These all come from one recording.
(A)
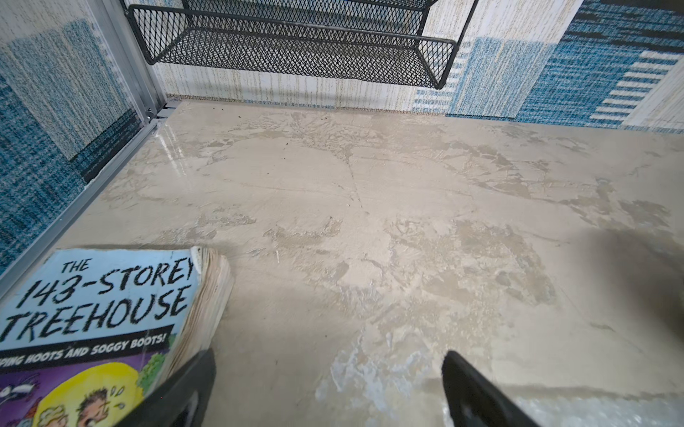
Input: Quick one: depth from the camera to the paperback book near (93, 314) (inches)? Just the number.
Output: 5.3
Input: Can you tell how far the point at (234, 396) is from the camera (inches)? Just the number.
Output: 5.4
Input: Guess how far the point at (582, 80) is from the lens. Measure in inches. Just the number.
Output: 15.6
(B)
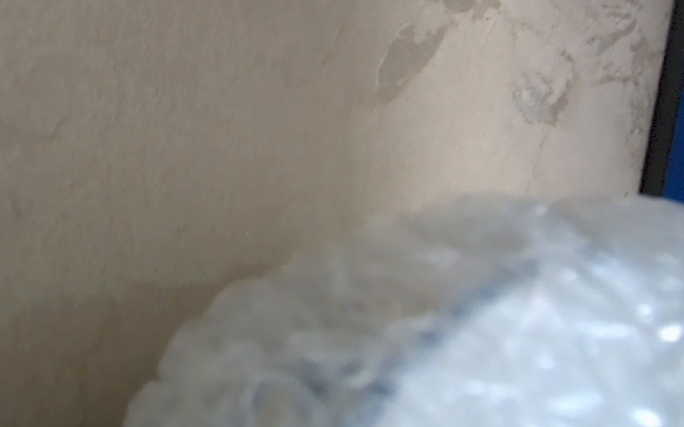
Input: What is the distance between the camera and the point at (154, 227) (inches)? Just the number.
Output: 3.7
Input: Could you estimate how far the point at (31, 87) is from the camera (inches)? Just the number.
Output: 2.8
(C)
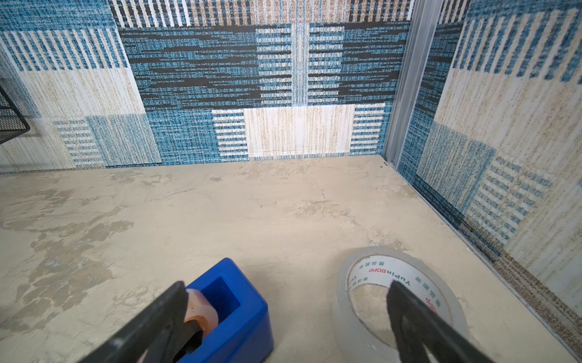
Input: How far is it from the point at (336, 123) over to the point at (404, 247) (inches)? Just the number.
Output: 11.9
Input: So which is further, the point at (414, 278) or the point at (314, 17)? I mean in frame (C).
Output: point at (314, 17)
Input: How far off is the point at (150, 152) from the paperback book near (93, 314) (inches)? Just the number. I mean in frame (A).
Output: 7.0
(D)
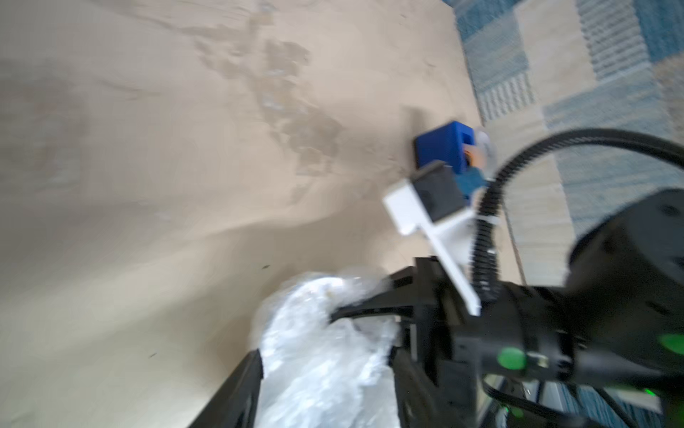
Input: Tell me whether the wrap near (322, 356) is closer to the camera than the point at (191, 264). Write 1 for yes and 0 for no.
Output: 1
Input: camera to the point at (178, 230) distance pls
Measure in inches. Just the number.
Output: 6.9
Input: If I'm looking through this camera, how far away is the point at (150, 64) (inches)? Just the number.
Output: 7.0
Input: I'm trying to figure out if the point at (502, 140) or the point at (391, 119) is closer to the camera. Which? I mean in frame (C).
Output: point at (502, 140)
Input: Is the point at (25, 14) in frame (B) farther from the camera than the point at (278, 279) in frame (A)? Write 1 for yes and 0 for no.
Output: 0
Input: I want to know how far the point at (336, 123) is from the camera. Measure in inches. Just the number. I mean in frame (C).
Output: 19.1
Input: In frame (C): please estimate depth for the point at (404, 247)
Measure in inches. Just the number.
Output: 10.7
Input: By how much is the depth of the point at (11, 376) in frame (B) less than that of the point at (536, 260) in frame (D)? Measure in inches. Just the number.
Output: 18.8
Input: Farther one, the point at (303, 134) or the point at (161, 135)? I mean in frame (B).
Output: point at (303, 134)
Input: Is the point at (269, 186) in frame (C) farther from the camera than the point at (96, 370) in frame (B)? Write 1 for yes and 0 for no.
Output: 1
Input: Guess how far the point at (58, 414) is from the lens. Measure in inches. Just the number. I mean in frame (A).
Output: 4.2
